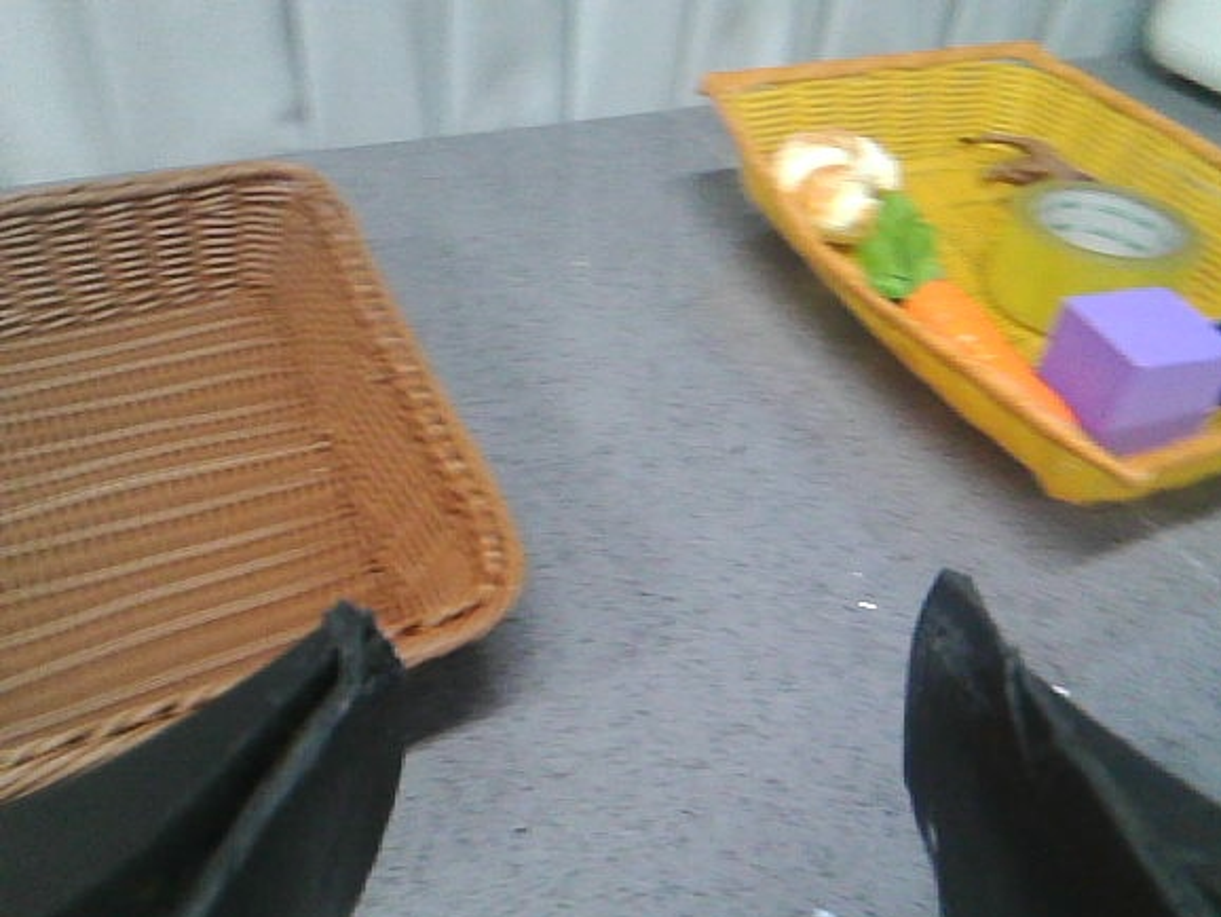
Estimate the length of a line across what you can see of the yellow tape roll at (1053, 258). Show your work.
Real size ≈ 11.3 cm
Edges: (986, 276), (1172, 211)
Size in pixels = √((1172 − 986)² + (276 − 211)²) = 197 px
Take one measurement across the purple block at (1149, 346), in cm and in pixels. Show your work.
Real size ≈ 7.9 cm
Edges: (1082, 421), (1188, 303)
Size in pixels = √((1188 − 1082)² + (421 − 303)²) = 159 px
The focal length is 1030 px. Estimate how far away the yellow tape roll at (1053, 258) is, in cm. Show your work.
Depth = focal length × real size ÷ size in pixels = 1030 × 11.3 ÷ 197 = 59.1 cm
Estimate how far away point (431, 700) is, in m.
0.378
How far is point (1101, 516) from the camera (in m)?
0.483
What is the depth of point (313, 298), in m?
0.494
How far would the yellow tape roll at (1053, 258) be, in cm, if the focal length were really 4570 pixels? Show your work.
Depth = focal length × real size ÷ size in pixels = 4570 × 11.3 ÷ 197 = 262.1 cm
